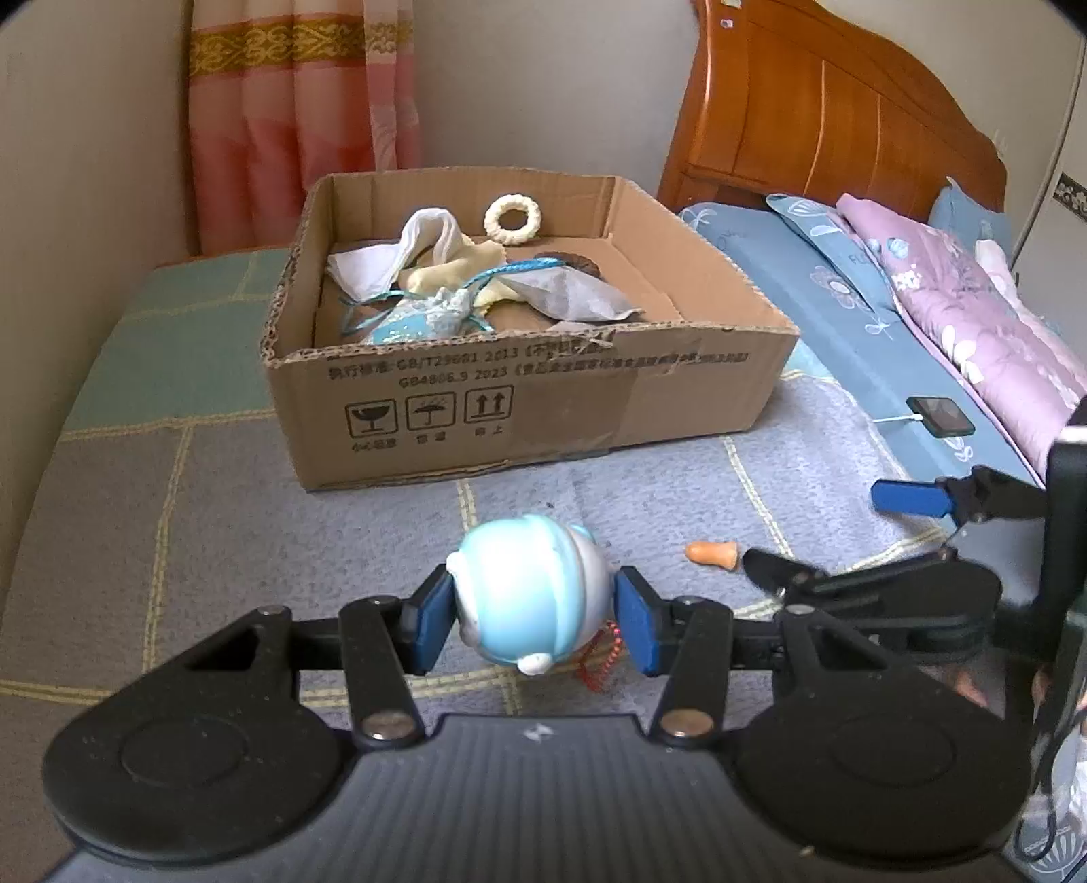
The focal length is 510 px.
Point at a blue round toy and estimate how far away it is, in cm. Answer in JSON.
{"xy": [526, 598], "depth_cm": 12.6}
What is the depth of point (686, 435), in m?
0.275
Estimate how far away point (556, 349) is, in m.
0.200
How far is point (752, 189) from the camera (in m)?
0.993
